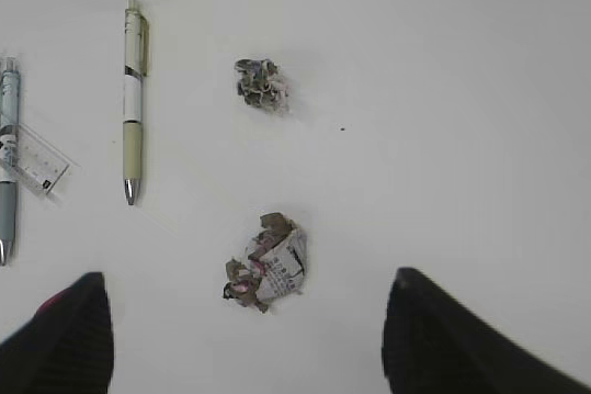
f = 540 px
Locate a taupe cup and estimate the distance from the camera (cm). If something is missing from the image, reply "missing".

missing

